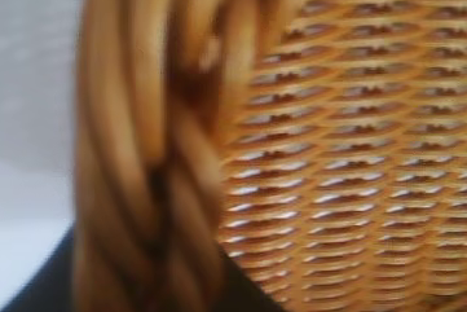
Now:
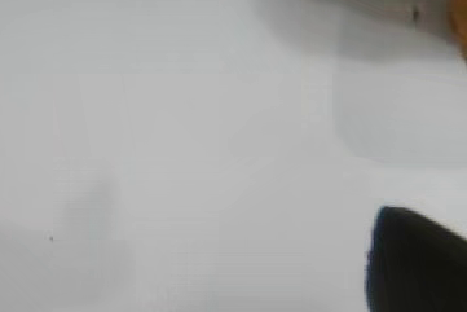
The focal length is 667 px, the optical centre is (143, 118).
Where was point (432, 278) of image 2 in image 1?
on the gripper
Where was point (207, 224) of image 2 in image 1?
out of view
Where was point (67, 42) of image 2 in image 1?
out of view
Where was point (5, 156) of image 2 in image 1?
out of view
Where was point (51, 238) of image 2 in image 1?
out of view
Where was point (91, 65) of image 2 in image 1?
out of view
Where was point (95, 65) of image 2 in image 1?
out of view
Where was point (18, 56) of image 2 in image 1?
out of view
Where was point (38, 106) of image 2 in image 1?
out of view
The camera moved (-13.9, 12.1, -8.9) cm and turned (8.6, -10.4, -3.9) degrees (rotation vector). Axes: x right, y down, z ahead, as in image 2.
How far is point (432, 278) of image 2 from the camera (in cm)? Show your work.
In image 1: it moves with the camera, so can't triangulate
Depth ≈ 10.2 cm
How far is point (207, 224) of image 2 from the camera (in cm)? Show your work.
In image 1: out of view, so can't triangulate
Depth ≈ 34.0 cm
